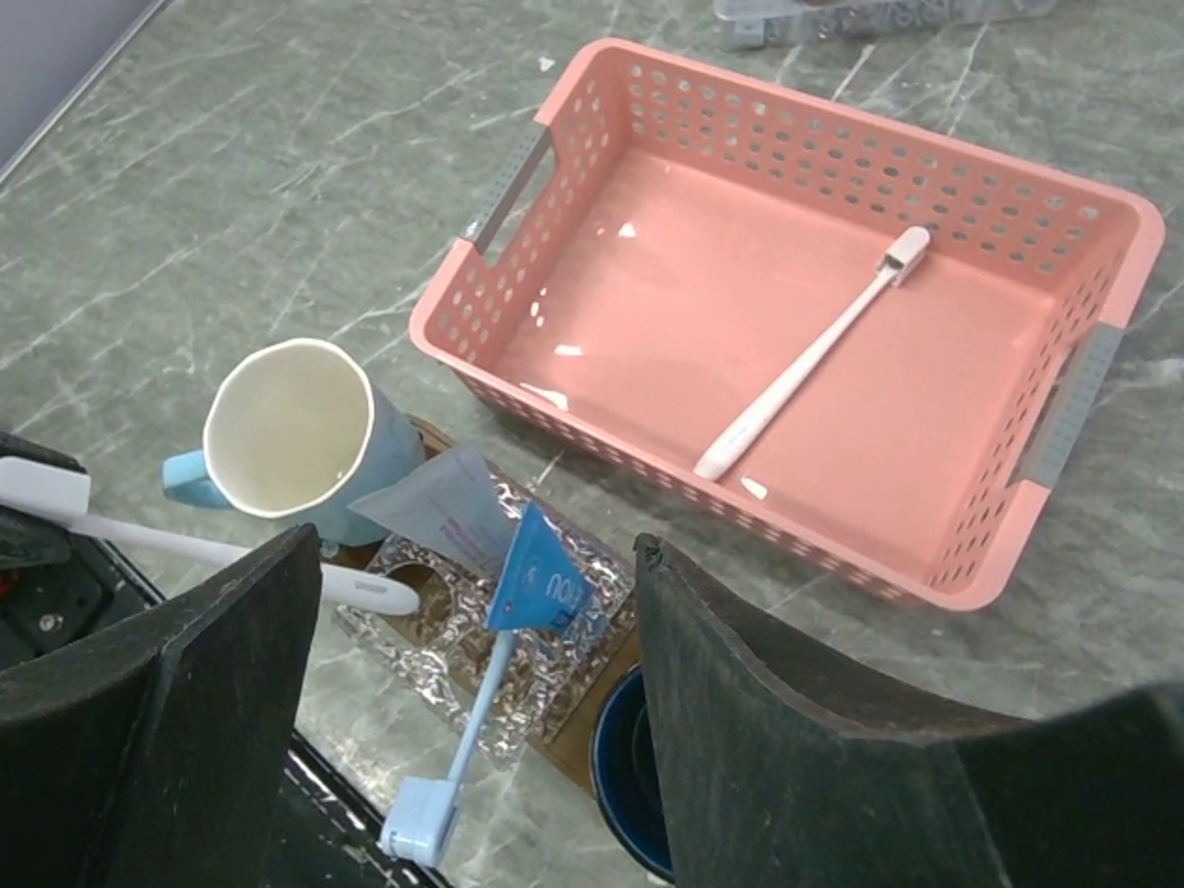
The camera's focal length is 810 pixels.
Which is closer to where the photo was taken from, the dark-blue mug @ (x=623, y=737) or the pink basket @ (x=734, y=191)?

dark-blue mug

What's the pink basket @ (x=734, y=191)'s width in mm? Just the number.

297

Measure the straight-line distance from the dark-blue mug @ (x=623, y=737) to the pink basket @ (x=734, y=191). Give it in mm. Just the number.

333

